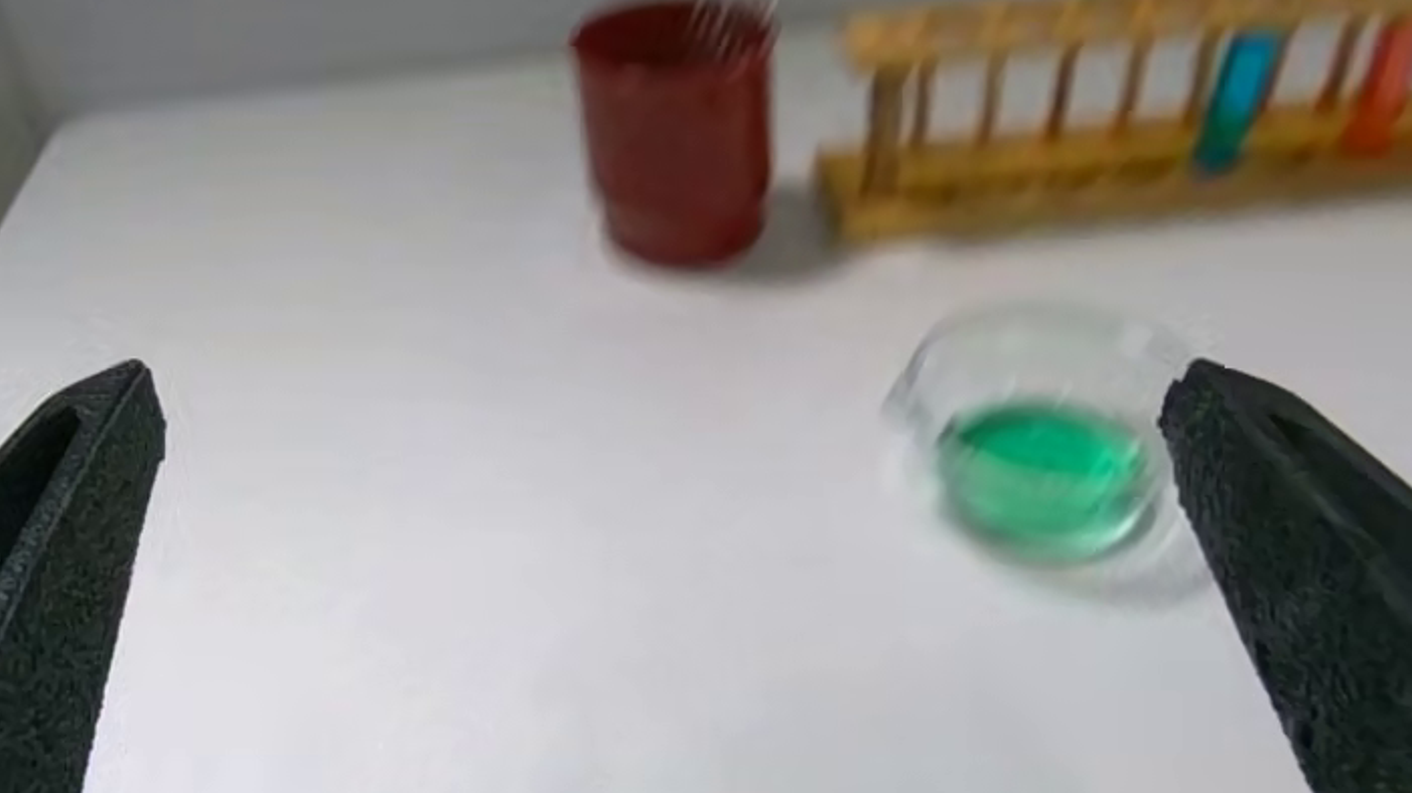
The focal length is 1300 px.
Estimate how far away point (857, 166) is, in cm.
55.5
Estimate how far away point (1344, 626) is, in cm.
9.5
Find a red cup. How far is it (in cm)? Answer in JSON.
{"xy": [710, 200], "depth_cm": 51.2}
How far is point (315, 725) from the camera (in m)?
0.38
